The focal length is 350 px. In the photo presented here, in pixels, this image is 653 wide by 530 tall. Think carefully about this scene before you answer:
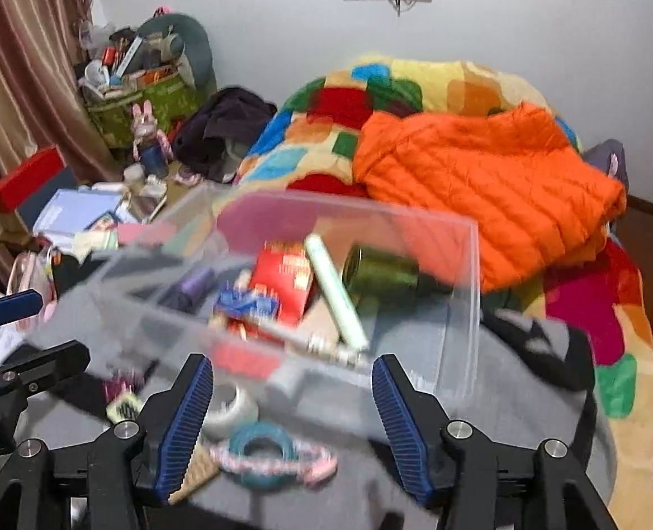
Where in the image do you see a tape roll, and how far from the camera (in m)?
(231, 406), 0.186 m

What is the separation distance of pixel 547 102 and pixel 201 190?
35.53 inches

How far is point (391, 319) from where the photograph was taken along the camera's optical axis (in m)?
0.274

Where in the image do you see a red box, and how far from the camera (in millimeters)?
(288, 275), 286 millimeters

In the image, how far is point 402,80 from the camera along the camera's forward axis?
2.486ft

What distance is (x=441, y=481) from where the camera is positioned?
6.3 centimetres

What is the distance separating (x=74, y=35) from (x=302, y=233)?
2.157 m

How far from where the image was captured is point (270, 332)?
24.4 centimetres

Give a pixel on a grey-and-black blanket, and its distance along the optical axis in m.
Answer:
(536,353), 0.219 m

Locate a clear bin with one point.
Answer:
[459,263]

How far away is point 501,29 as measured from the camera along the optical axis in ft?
3.717

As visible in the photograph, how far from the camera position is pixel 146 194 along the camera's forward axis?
0.950 meters

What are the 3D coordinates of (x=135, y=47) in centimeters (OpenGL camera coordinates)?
(-96.3, 117.4, -134.7)

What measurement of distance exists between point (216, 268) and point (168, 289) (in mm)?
59

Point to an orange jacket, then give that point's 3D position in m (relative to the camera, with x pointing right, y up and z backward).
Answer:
(487, 180), at (0.237, 0.123, -0.457)

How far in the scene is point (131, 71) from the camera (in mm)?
1381

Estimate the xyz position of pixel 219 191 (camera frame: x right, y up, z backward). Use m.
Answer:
(-0.101, 0.071, -0.315)

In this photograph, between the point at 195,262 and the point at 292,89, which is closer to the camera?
the point at 195,262

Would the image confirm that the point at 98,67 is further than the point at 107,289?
Yes

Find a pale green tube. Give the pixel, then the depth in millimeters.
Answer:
[336,291], 259 millimeters

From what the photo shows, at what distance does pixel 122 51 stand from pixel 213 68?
1.798 feet

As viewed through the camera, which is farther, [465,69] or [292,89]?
[292,89]

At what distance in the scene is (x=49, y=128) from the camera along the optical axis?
49.22 inches
